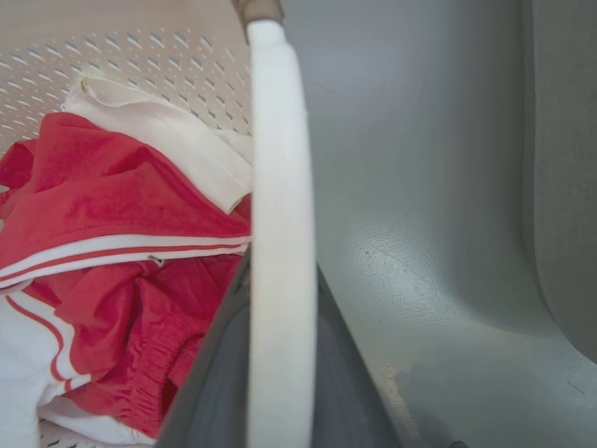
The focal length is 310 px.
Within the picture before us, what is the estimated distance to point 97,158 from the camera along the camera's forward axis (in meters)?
0.156

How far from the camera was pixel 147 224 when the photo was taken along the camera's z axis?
0.145 meters

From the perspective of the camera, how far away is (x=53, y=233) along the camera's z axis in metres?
0.130

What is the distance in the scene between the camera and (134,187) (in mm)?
149

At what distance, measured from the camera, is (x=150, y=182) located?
6.09 inches

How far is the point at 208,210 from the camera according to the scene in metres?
0.166

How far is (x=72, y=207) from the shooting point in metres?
0.134
